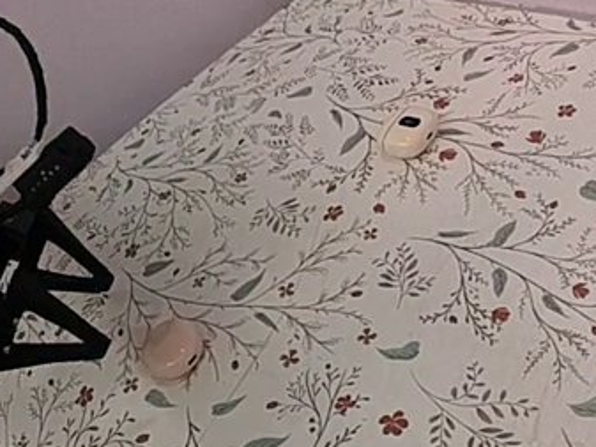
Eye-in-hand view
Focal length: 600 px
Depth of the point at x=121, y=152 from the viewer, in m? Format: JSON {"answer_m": 0.73}
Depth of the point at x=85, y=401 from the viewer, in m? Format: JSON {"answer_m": 0.44}
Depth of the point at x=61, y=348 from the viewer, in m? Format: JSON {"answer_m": 0.34}
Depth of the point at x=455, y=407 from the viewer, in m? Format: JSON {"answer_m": 0.33}
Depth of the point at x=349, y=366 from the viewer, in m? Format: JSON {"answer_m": 0.37}
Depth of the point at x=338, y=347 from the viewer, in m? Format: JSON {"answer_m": 0.39}
